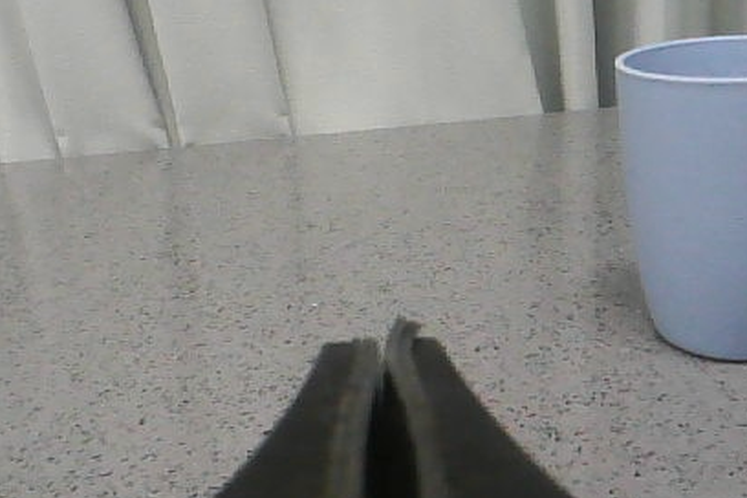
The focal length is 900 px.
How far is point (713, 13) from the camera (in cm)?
69.0
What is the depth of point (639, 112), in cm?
30.6
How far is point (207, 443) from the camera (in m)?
0.307
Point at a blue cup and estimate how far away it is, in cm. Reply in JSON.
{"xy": [738, 196], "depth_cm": 29.3}
